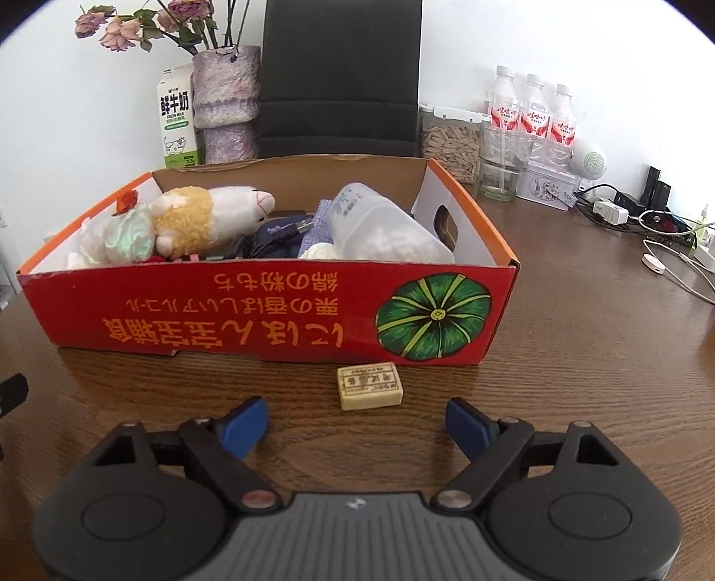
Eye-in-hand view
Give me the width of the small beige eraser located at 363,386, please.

3.1 cm

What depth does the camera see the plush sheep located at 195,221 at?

22.7 cm

